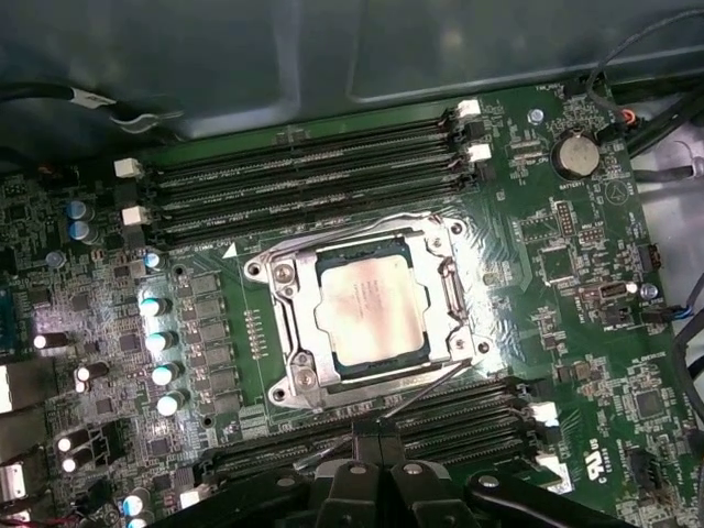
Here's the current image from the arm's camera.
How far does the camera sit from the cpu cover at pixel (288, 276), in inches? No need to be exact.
7 inches
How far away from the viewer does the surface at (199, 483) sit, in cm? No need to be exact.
17 centimetres
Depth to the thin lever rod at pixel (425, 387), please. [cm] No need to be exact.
19 centimetres
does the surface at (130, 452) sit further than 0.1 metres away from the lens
Yes
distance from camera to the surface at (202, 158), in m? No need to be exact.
0.19 metres
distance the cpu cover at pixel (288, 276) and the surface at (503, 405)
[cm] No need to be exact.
11 centimetres
